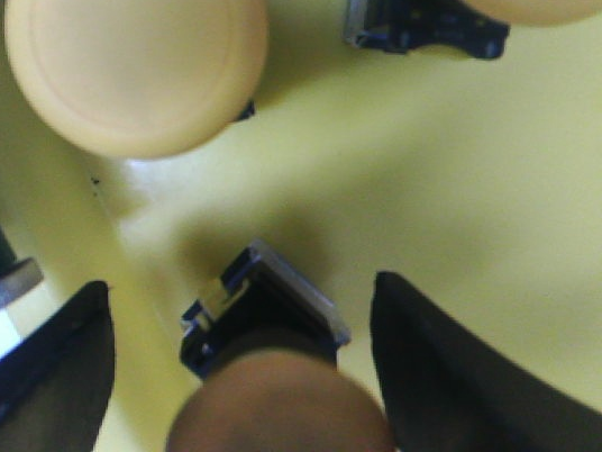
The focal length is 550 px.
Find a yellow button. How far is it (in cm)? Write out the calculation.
Pixel: (136, 19)
Edges: (6, 34), (266, 34)
Size in the image = 266 - 6 = 260 px
Physical size: about 3.8 cm
Depth = focal length * physical size / size in the image = 550 * 3.8 / 260 = 8.0 cm
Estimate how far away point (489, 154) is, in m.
0.16
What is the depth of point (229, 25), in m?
0.08
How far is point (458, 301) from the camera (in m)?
0.16
